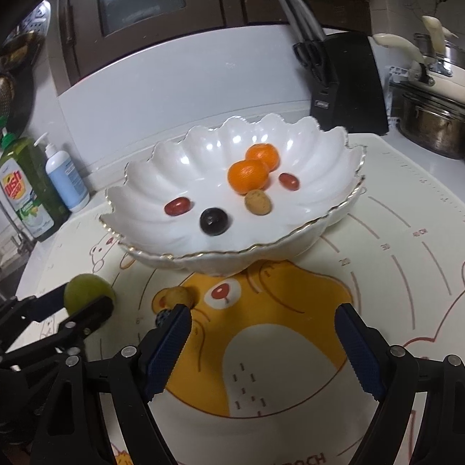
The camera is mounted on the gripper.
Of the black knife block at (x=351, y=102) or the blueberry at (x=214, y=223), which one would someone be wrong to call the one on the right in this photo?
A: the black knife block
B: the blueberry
B
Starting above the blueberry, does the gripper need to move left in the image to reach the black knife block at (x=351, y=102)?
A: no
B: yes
A
